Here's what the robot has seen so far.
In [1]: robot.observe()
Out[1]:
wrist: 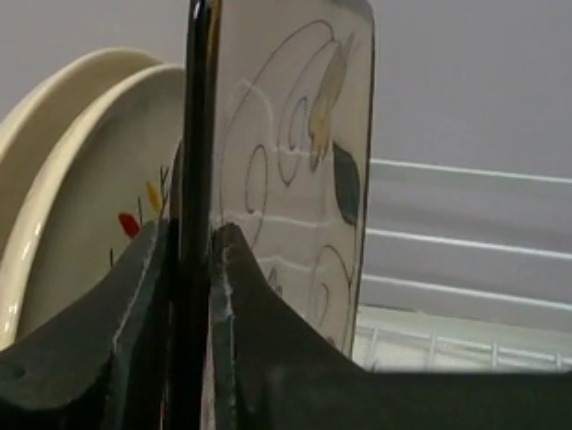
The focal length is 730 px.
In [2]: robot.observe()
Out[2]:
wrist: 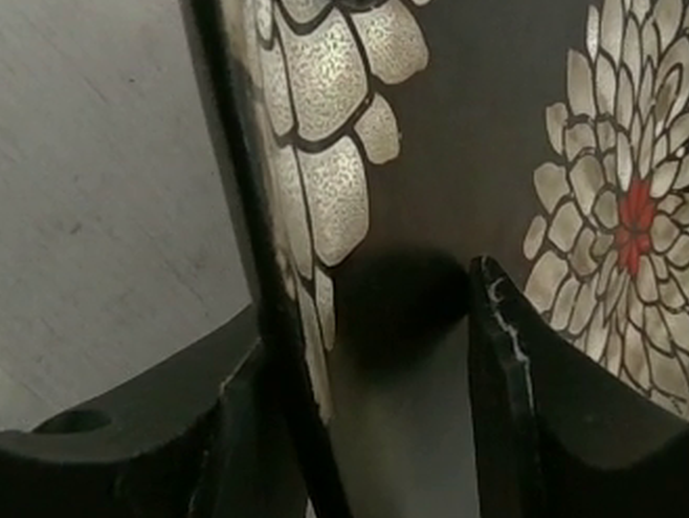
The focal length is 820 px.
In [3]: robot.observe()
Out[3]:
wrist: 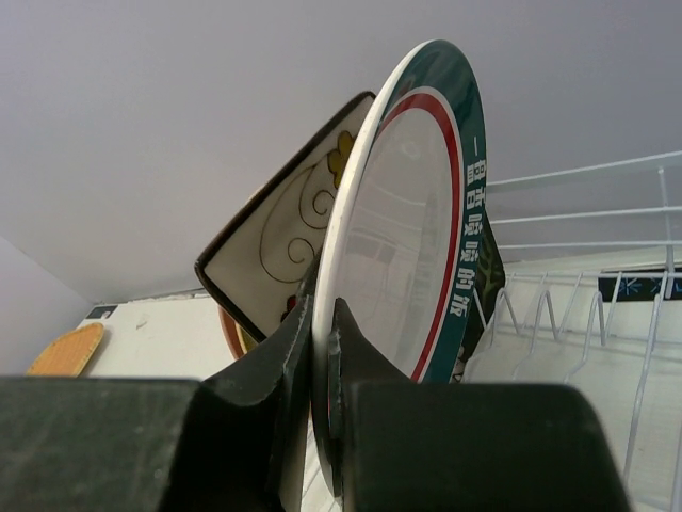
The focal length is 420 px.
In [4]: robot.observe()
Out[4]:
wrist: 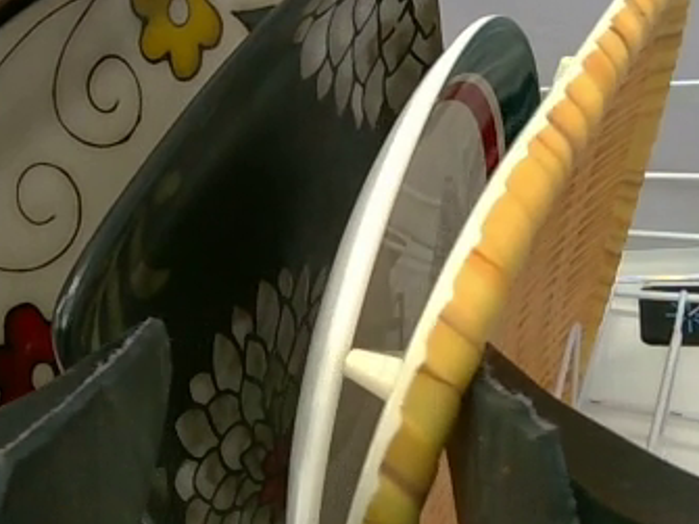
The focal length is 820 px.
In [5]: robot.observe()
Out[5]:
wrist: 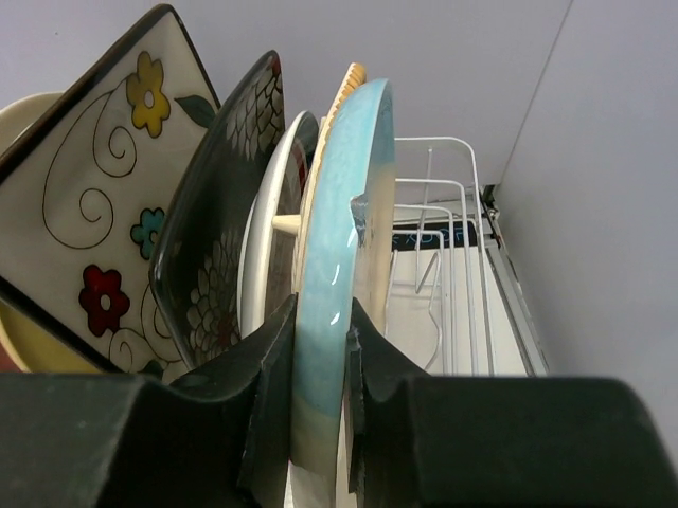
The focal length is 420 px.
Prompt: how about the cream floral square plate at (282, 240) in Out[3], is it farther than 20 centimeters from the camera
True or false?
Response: true

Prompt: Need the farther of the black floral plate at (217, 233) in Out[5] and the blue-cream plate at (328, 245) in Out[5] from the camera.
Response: the black floral plate

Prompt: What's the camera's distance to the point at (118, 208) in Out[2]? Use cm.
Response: roughly 17.7 centimeters

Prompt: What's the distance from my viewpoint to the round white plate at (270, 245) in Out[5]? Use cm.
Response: roughly 18.6 centimeters

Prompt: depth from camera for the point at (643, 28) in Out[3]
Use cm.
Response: roughly 27.9 centimeters

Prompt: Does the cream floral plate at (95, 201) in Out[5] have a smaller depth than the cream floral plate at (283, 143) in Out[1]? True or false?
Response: false

